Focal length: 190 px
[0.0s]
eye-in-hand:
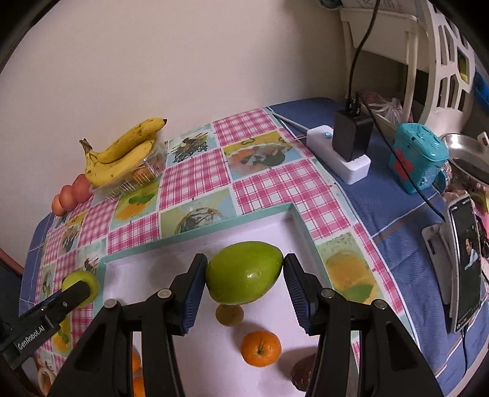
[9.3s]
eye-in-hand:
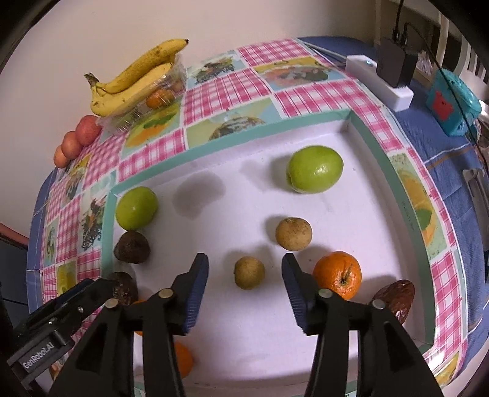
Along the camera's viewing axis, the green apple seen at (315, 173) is 12.9 centimetres out.
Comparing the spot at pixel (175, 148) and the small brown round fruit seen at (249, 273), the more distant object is the spot at pixel (175, 148).
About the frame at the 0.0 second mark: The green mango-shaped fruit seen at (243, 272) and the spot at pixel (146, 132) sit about 33.7 centimetres from each other.
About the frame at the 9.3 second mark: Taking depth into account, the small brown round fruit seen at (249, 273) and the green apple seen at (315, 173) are 8.6 centimetres apart.
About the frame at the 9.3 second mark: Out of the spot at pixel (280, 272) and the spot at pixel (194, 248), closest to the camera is the spot at pixel (280, 272).
